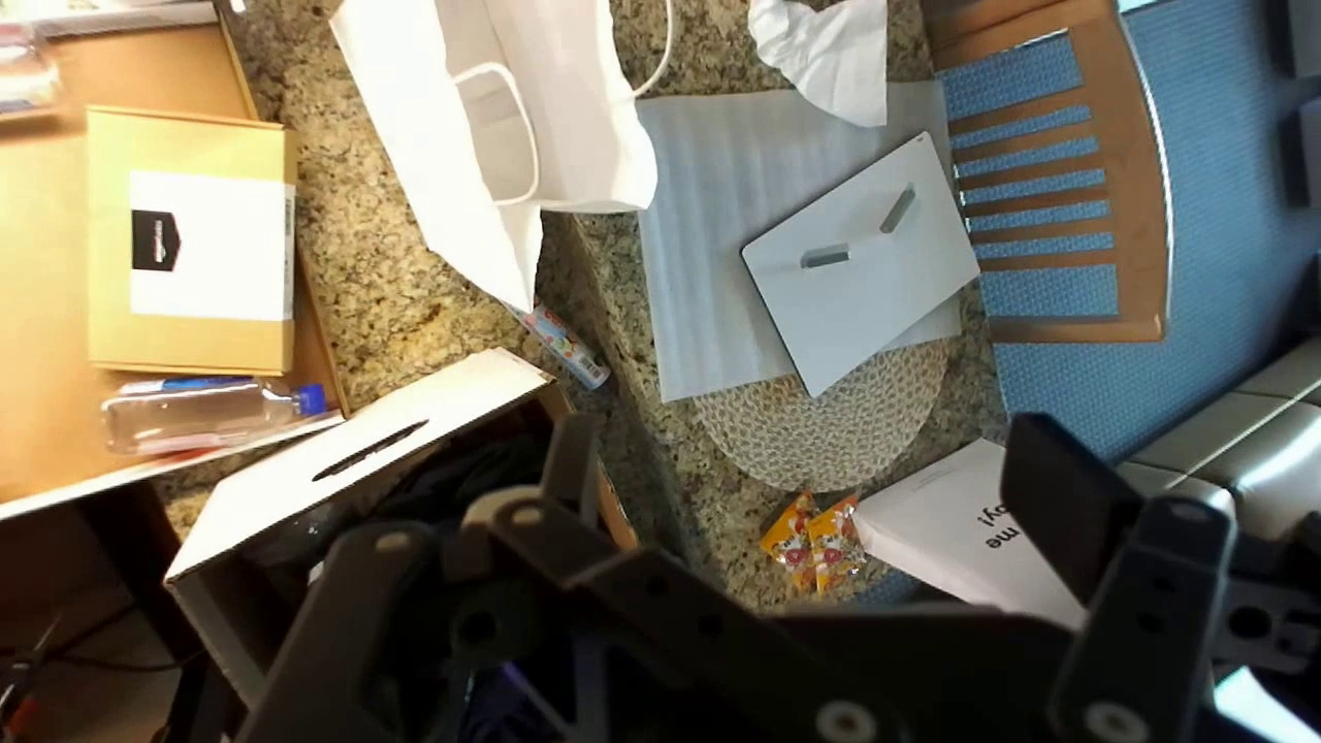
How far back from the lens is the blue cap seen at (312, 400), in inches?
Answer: 29.6 in
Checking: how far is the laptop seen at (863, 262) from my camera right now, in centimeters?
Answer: 89.6 cm
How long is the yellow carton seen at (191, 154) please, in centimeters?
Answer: 23.6 cm
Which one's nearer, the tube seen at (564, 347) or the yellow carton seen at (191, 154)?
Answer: the yellow carton
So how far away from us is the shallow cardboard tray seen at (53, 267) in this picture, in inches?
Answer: 27.0 in
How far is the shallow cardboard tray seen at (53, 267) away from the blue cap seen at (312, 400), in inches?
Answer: 9.7 in
